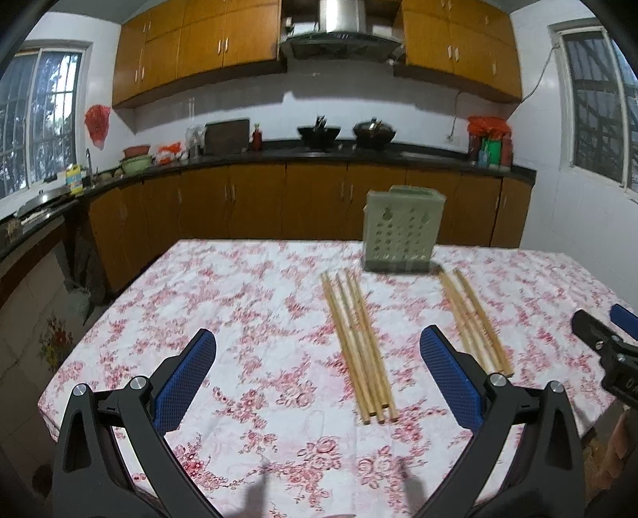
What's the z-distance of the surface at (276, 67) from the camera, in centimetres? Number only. 145.7
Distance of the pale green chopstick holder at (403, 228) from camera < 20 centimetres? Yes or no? no
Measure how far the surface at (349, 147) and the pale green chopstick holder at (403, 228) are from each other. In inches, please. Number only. 56.5
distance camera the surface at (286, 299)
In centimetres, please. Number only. 36.4
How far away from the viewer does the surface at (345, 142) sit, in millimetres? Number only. 1827
